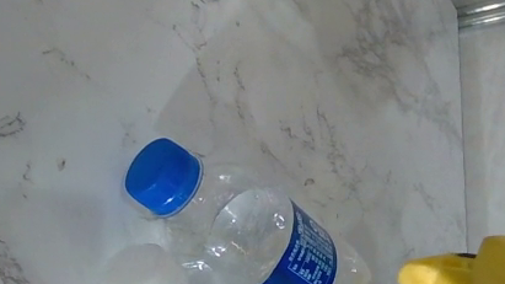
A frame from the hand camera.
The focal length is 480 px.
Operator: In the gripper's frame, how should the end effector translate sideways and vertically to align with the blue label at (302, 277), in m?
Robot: The in-plane displacement from the gripper axis to the blue label at (302, 277) amounts to 0.034 meters right and 0.109 meters down.
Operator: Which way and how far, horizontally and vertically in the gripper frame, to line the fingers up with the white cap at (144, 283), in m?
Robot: Aligning the claw with the white cap at (144, 283) in the end effector's frame takes 0.032 meters left and 0.071 meters down.
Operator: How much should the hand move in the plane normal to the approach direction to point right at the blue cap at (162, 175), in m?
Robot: Aligning the claw with the blue cap at (162, 175) in the gripper's own frame takes 0.028 meters left and 0.047 meters down.
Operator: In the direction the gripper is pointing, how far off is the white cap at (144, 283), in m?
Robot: The along-axis distance from the fingertips to the white cap at (144, 283) works out to 0.053 meters.
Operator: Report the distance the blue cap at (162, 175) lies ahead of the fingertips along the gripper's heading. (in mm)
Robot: For the fingertips to be even with the blue cap at (162, 175), the arm must advance 88 millimeters.
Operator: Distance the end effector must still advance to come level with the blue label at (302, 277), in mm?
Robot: The approach-axis offset between the TCP and the blue label at (302, 277) is 91 millimeters.
